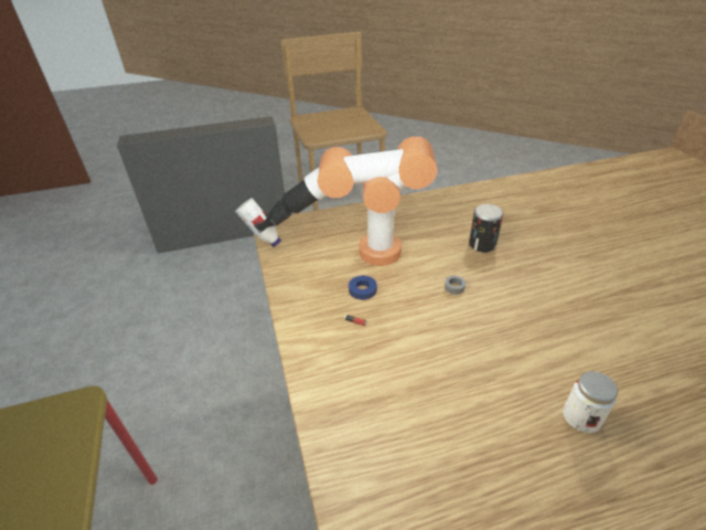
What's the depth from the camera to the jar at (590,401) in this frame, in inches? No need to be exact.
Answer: 29in.
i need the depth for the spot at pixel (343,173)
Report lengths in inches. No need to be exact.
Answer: 40in.
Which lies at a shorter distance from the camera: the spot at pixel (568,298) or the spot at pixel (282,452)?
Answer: The spot at pixel (568,298).
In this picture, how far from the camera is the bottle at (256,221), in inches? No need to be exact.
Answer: 44in.
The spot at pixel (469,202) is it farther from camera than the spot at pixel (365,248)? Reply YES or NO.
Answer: YES.
